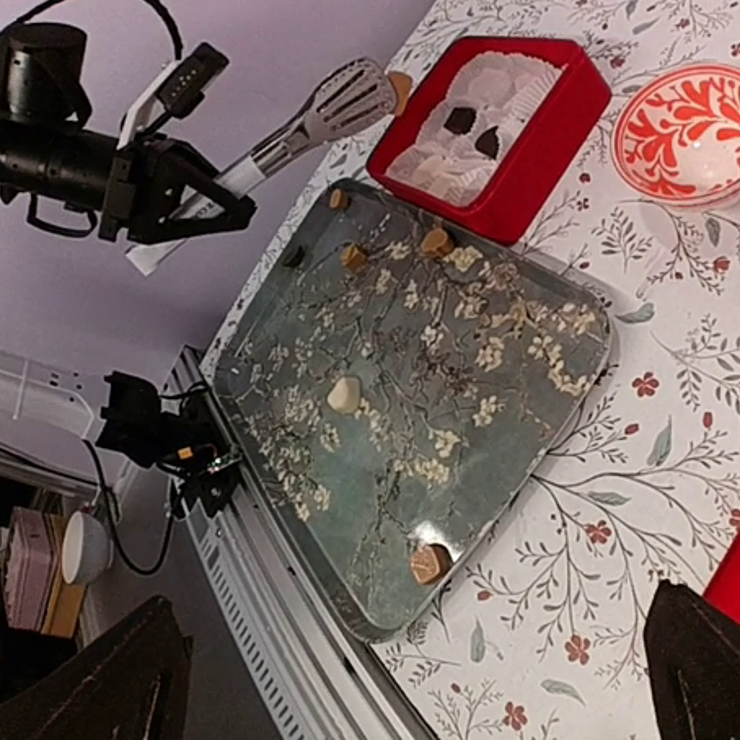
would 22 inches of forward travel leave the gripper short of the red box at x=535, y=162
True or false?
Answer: false
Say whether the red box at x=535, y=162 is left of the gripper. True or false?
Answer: false
